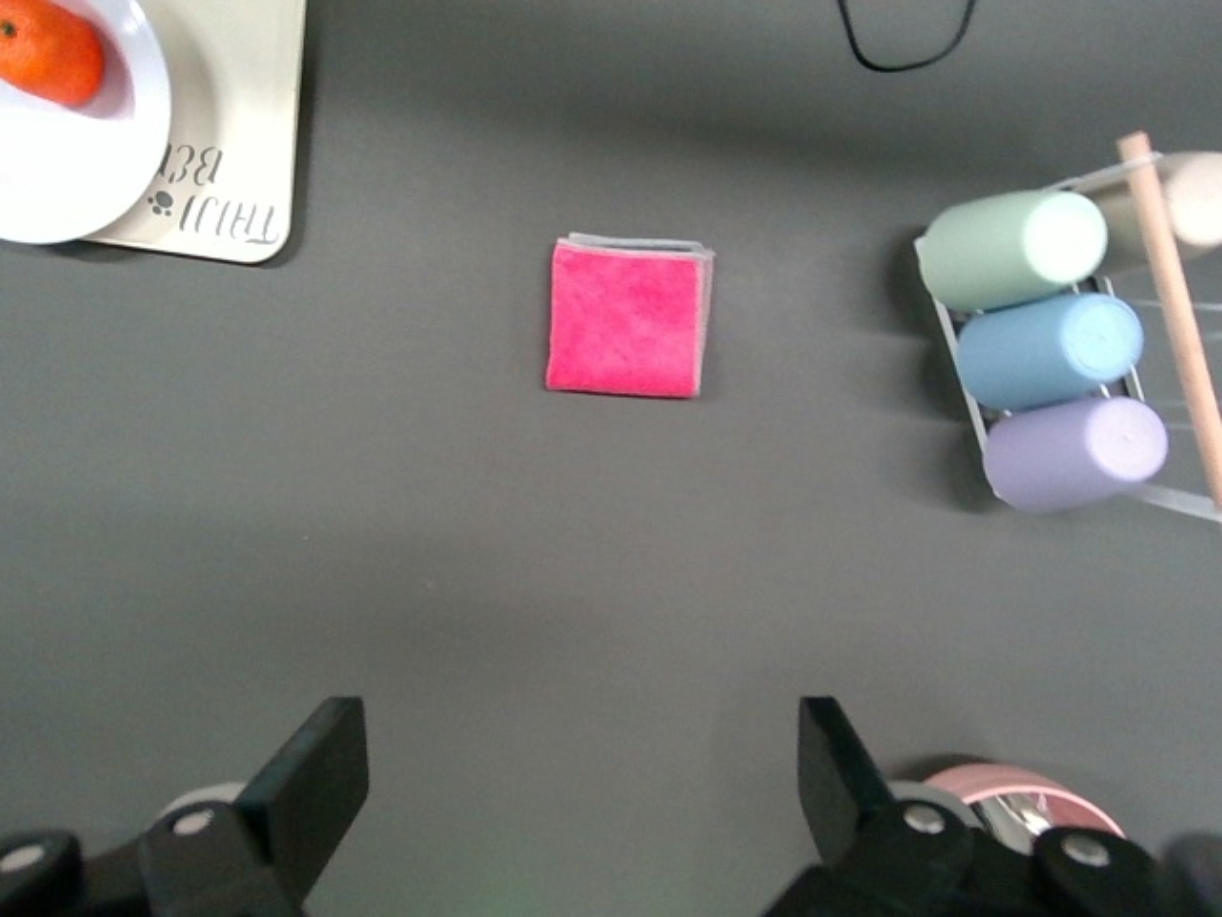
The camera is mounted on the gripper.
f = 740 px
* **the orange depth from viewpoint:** 0.524 m
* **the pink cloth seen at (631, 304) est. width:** 0.118 m
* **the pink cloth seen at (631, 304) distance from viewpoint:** 0.571 m
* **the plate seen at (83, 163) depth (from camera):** 0.580 m
